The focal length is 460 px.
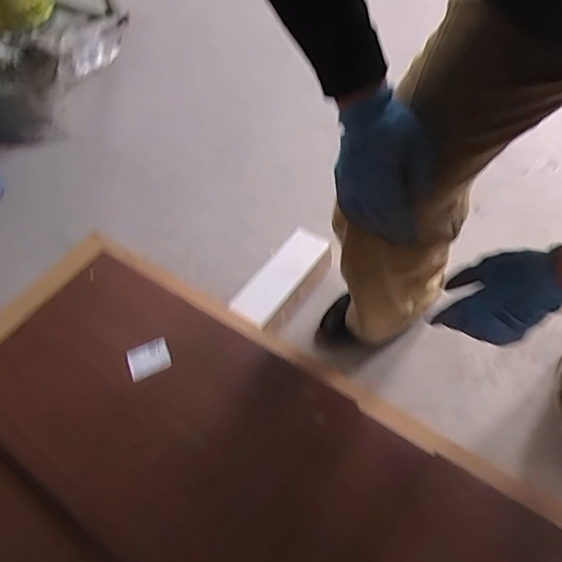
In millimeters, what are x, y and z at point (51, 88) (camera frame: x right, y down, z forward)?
(-741, -622, 1473)

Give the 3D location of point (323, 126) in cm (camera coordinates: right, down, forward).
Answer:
(13.0, -47.5, 140.6)

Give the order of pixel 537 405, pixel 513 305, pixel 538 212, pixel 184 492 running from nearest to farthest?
pixel 513 305 → pixel 184 492 → pixel 537 405 → pixel 538 212

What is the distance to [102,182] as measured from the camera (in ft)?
4.301

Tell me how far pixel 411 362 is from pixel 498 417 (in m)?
0.170

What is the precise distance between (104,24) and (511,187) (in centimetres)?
164.6

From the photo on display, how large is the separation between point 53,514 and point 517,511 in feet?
2.004

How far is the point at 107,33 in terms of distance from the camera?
1.773 metres

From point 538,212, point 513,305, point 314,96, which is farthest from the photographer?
point 314,96

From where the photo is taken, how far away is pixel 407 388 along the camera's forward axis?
829mm

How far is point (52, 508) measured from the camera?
606 mm

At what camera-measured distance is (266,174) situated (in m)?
1.363

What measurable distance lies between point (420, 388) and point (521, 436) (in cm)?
17.7

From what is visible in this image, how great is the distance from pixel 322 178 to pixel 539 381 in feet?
2.661

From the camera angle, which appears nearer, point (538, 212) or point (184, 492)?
point (184, 492)

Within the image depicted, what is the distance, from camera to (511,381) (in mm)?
821

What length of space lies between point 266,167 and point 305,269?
1.863ft

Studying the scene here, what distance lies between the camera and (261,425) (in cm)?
67.8

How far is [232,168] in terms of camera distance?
132.9 cm

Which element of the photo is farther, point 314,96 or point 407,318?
point 314,96

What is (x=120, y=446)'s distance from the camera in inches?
24.56

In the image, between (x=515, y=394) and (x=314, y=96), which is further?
(x=314, y=96)

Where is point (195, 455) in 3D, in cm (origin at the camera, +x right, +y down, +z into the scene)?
(-12.3, 25.1, 65.7)
